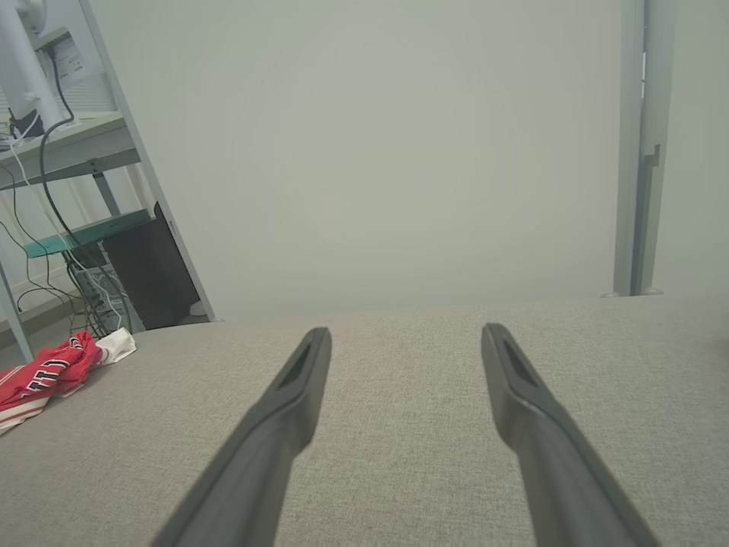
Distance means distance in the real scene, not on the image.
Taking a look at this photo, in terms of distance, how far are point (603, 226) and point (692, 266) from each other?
0.589 ft

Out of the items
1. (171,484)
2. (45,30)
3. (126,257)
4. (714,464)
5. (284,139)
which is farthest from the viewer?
(126,257)

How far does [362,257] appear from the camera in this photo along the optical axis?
2.710 ft

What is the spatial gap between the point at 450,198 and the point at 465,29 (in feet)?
0.89

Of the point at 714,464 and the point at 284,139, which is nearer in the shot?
the point at 714,464

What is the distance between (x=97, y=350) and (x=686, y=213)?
938 mm

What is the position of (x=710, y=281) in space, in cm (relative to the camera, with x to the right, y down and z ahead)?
(63.2, 1.2, 61.9)

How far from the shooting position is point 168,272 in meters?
1.79

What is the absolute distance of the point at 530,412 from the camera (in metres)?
0.07

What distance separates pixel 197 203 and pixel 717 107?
1.00 meters

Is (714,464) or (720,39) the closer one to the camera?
(714,464)

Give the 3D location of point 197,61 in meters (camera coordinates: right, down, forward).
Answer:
(-0.322, -0.409, 0.785)

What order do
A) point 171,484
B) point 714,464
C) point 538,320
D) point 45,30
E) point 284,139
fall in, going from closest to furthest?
point 714,464
point 171,484
point 538,320
point 284,139
point 45,30

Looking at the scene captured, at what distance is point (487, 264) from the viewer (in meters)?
0.74

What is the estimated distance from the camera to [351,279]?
33.72 inches

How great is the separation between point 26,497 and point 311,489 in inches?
10.40

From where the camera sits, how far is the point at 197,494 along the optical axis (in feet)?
0.20

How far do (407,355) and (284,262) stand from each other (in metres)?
0.57

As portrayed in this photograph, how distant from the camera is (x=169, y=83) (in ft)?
2.70

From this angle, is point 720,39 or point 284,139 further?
point 284,139

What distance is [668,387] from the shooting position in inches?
10.10

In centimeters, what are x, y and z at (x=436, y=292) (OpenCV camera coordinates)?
(15.4, 4.2, 79.9)

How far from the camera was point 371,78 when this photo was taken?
692 millimetres
